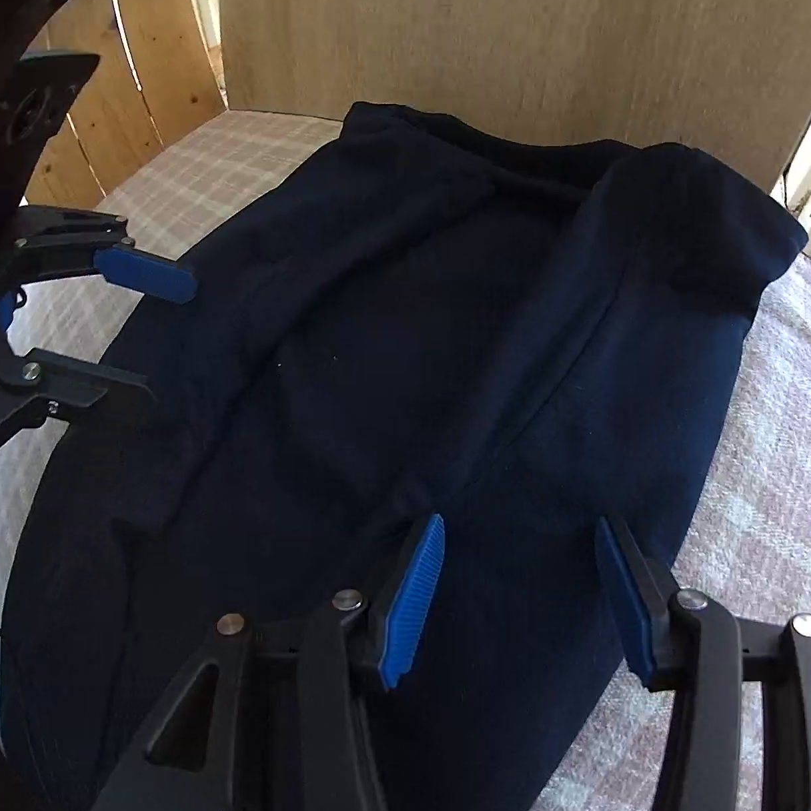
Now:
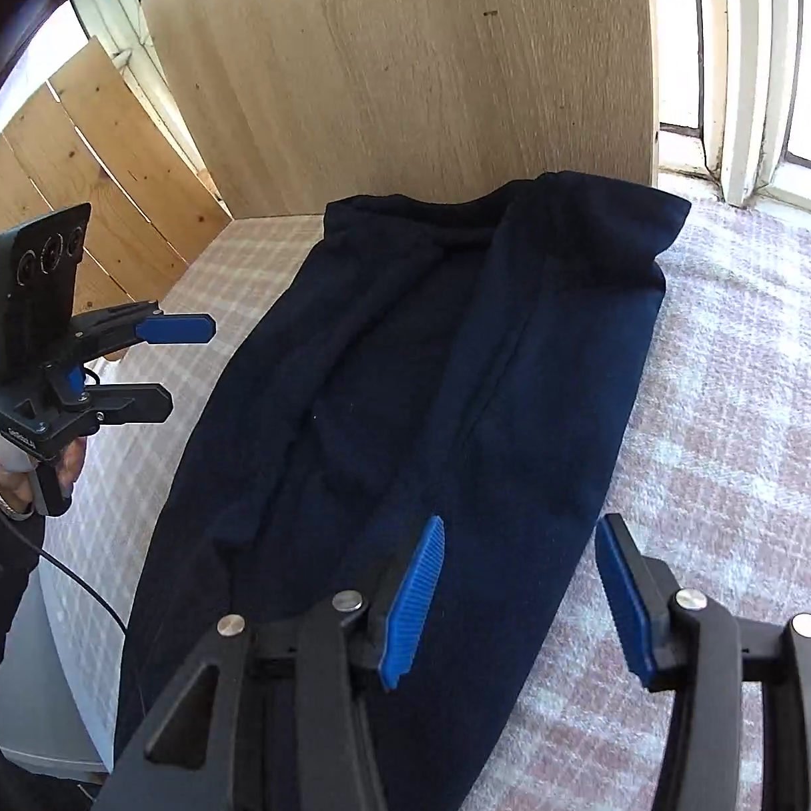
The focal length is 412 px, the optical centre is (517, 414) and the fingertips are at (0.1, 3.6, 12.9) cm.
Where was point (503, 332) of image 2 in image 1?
[576, 316]
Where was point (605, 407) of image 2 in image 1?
[692, 439]
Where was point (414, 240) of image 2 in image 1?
[462, 169]
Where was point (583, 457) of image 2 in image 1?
[656, 502]
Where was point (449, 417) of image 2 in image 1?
[493, 403]
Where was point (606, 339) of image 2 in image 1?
[697, 361]
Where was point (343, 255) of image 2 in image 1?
[365, 163]
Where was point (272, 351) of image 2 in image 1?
[240, 253]
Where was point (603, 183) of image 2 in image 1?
[735, 179]
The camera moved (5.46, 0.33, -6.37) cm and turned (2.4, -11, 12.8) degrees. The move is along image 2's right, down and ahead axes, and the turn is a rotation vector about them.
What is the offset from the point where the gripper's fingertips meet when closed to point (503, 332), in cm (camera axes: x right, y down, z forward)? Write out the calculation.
In image 1: (576, 316)
Lens distortion: small
With the camera's turn undone = (576, 316) rotated by (-2.4, 11, -12.8) degrees = (636, 310)
Parallax in x = 636 - 503 = 133 px
Pixels from centre = 636 - 517 = 119 px
Depth = (focal length * move right - pixels from centre * move ahead) / parallax = (412 * 5.46 - 119 * (-6.37)) / 133 = (2249.52 - (-758.03)) / 133 = 3007.55 / 133 = 22.6 cm
Right of the camera = (x - centre x) * depth / focal length = (503 - 517) * 22.6 / 412 = -0.8 cm
Down from the camera = (y - centre y) * depth / focal length = (332 - 414) * 22.6 / 412 = -4.5 cm
Offset = (right, down, depth) - fingertips = (-0.8, -4.5, 22.6) - (0.1, 3.6, 12.9) = (-0.9, -8.1, 9.7) cm
If I closed now, would that point be between the fingertips? no
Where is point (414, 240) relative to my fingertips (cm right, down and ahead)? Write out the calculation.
In image 1: (462, 169)
Lens distortion: significant, but it mostly cancels in the depth
With the camera's turn undone = (462, 169) rotated by (-2.4, 11, -12.8) degrees = (492, 205)
Parallax in x = 492 - 414 = 78 px
Pixels from centre = 492 - 517 = -25 px
Depth = (focal length * move right - pixels from centre * move ahead) / parallax = (412 * 5.46 - (-25) * (-6.37)) / 78 = (2249.52 - 159.25) / 78 = 2090.27 / 78 = 26.8 cm
Right of the camera ≈ -7.3 cm
Down from the camera ≈ -12.4 cm
Offset = (right, down, depth) - fingertips = (-7.3, -12.4, 26.8) - (0.1, 3.6, 12.9) = (-7.4, -16.0, 13.9) cm
If I closed now, would that point be between the fingertips? no
